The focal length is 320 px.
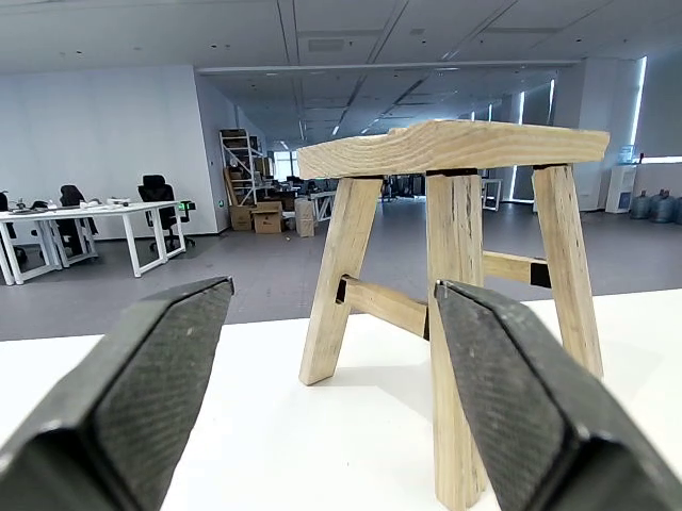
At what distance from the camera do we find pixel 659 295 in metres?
0.51

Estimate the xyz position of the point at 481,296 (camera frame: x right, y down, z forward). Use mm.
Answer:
(33, 6, 76)

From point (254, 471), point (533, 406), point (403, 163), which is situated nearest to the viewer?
point (533, 406)

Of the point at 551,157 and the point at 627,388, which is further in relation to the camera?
the point at 627,388

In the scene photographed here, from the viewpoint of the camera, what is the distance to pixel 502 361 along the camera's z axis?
0.210 ft

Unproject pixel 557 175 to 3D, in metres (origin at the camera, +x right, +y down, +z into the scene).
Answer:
(0.178, -0.080, 0.265)

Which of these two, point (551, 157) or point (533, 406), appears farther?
point (551, 157)

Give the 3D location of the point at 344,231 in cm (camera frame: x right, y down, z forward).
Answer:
(0.4, -3.7, 29.3)

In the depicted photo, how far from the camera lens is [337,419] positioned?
0.29 meters

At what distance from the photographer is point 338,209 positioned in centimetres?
29.1

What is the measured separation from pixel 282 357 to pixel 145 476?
0.34 metres

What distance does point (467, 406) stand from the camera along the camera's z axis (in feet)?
0.26

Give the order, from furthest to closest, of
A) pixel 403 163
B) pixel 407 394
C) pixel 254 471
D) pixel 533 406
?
pixel 407 394
pixel 254 471
pixel 403 163
pixel 533 406

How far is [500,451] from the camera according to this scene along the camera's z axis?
6.3cm

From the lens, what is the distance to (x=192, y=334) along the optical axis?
76mm

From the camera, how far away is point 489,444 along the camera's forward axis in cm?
6.7

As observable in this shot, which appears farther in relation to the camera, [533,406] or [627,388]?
[627,388]

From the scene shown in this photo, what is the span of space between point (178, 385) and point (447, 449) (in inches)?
7.40

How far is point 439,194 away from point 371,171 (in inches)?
1.78

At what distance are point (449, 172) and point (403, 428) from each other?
0.21 meters

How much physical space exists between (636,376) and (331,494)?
0.33m

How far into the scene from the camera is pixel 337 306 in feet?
1.03

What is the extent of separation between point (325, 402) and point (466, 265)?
20.3cm
